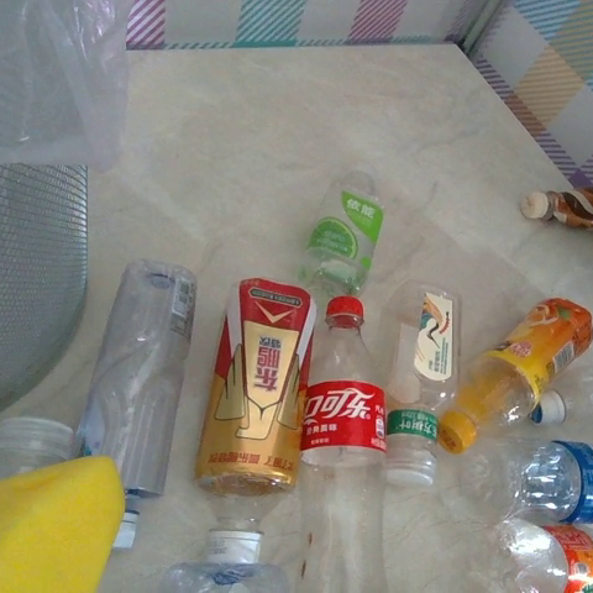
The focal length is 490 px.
Scanning the photo from top to bottom, which of the green-labelled bottle near (x=345, y=235) or the red-labelled bottle near (x=340, y=414) would you reach last?
the red-labelled bottle
Is there more horizontal room between the plastic bottles near (x=423, y=352) and the right edge of the photo than between it and the left edge?
no
Spin the picture a full turn in its own plane. Which side of the gold-and-red bottle near (x=258, y=383) is the plastic bottles near (x=423, y=352) on then, left or right?
right
If a tape measure were stretched from the orange bottle near (x=515, y=371) to the gold-and-red bottle near (x=258, y=383), which way would it unroll in the image, right or left?
left
Suppose someone exchanges the positions of the green-labelled bottle near (x=345, y=235) and the orange bottle near (x=515, y=371); where would the green-labelled bottle near (x=345, y=235) sit relative to the orange bottle near (x=515, y=371) in the photo, left or right?
right
